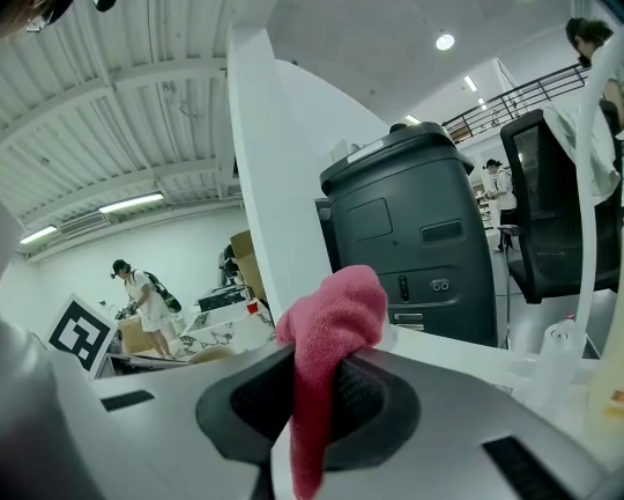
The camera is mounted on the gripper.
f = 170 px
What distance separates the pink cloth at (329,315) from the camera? The distance from the camera to the pink cloth at (329,315) is 90 mm.
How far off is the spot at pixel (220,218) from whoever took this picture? The spot at pixel (220,218) is at a depth of 3751 mm.
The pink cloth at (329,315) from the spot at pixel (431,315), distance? Taking depth into account, the pink cloth at (329,315) and the spot at pixel (431,315) are 583 mm apart.
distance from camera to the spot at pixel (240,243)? From the viewpoint of this photo, the spot at pixel (240,243) is 1666 mm away.
